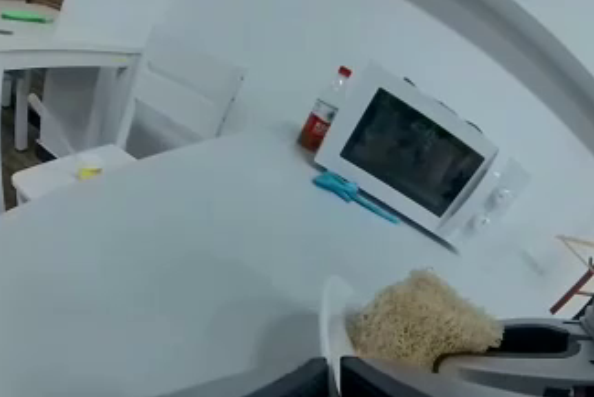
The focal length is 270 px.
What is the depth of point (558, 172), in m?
0.95
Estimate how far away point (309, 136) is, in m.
0.68
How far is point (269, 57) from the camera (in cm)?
90.7
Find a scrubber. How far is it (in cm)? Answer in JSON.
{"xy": [417, 315], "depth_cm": 16.3}
